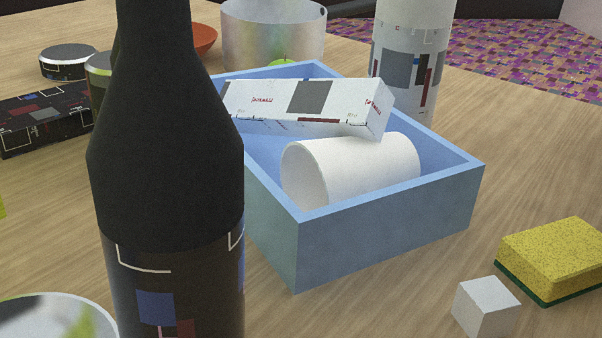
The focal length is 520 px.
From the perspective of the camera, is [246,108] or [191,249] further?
[246,108]

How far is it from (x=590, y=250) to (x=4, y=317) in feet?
1.538

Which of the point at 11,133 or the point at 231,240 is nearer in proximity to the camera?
the point at 231,240

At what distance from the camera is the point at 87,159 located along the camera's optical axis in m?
0.244

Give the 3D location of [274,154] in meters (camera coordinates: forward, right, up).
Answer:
(0.623, -0.032, 0.017)

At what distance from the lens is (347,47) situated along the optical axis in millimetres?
982

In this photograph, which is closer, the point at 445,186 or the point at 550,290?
the point at 550,290

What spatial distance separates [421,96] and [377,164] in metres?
0.171

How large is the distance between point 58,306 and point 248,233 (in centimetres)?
17.6

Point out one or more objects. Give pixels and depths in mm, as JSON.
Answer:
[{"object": "box", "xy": [310, 106], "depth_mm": 510}, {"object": "can", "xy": [65, 62], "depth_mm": 757}, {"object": "pot", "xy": [278, 38], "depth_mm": 773}, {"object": "sponge", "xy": [553, 260], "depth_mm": 439}]

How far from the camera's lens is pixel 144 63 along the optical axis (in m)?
0.220

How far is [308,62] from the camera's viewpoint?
27.17 inches

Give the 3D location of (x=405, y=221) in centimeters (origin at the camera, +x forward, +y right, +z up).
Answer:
(46.3, 9.2, -4.7)

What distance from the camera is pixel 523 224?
534 mm

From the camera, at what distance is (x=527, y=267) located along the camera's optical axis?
44.1cm

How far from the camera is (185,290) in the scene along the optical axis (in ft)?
0.859

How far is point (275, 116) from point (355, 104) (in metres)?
0.090

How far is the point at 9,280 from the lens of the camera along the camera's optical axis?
43.1cm
